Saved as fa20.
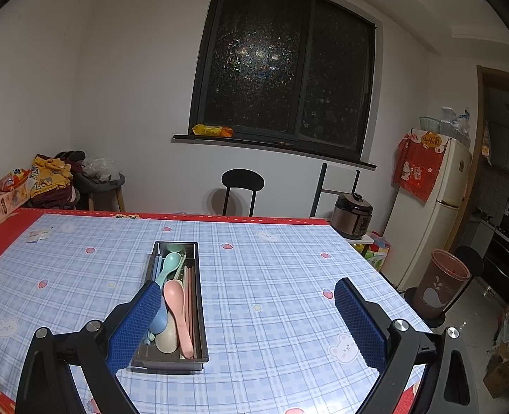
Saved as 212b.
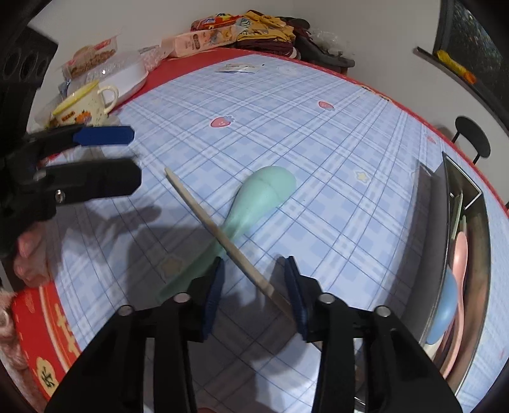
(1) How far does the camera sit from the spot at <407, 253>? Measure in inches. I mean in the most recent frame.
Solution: 5.1 in.
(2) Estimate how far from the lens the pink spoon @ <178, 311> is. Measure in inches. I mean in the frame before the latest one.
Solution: 11.5 in.
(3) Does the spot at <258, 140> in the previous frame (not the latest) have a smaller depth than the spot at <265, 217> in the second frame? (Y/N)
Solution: N.
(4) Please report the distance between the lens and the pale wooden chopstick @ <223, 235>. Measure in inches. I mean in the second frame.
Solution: 5.4 in.
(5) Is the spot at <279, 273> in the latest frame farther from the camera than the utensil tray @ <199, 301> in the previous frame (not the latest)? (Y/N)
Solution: N.
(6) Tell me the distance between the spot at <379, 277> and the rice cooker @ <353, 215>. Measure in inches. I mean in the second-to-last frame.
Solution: 34.6 in.
